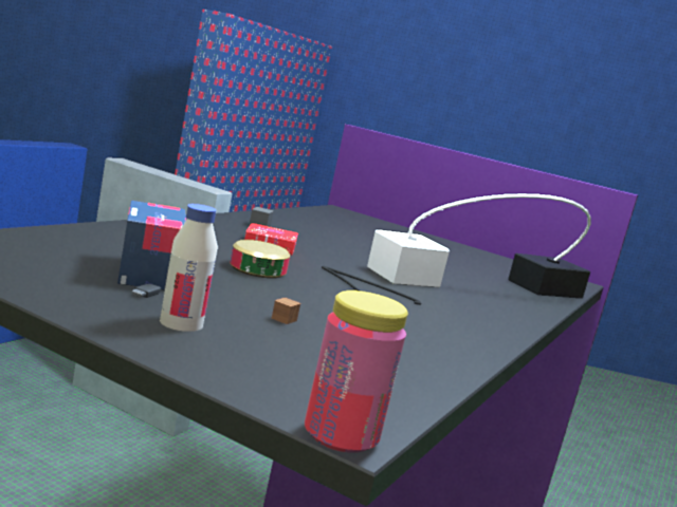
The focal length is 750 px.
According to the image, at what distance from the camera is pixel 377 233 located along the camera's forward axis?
4.128 feet

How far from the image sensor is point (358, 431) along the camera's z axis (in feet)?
1.98

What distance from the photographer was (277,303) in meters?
0.90

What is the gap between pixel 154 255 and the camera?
907mm

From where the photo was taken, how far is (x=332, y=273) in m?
1.18

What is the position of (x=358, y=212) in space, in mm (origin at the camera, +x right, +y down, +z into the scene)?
(48, -100, 1836)

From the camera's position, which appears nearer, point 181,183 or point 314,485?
point 314,485

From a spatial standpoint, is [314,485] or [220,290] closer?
[220,290]

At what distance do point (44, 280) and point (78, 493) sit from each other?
1.34 meters

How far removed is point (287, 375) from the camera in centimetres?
74.2

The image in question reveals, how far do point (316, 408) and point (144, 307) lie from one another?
315 millimetres

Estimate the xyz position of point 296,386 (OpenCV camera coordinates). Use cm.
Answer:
(-4.0, 12.9, 72.2)

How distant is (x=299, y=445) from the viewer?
0.62 metres

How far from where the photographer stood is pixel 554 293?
4.500 ft

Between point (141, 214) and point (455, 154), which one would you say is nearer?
point (141, 214)

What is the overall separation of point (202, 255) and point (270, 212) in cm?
61.9

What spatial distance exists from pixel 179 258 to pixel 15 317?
0.18 metres
